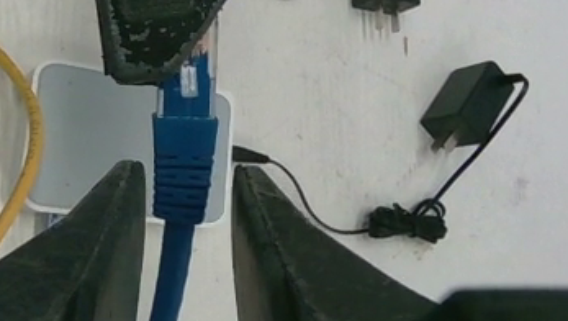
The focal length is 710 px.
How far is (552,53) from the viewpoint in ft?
1.764

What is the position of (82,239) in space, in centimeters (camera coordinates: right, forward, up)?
(-2.8, 9.8, -1.1)

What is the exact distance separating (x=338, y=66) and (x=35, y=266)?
35.3 cm

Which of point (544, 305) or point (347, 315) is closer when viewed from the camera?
point (544, 305)

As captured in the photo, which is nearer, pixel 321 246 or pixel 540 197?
pixel 321 246

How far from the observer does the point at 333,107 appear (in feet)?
1.388

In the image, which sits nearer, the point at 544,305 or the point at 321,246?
the point at 544,305

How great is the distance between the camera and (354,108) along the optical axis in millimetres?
432

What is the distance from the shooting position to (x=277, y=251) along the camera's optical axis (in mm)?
97

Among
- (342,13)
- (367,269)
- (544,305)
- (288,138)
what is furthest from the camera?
(342,13)

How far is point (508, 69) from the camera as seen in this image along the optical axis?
50.9cm

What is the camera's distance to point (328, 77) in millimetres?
423

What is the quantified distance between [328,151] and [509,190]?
15.0cm

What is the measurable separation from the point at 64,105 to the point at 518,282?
0.325 m

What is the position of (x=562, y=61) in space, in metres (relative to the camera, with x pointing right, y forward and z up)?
(0.203, 0.543, 0.074)

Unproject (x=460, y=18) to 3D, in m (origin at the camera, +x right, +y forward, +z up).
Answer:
(0.118, 0.489, 0.096)

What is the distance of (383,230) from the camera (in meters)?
0.419

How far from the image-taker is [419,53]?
1.527 ft

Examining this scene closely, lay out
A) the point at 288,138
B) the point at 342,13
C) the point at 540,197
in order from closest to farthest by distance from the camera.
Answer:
1. the point at 288,138
2. the point at 342,13
3. the point at 540,197

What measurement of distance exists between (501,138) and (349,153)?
0.130 m

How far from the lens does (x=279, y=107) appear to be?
0.402 meters

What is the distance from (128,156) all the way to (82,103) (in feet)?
0.106

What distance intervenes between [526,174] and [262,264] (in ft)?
1.466
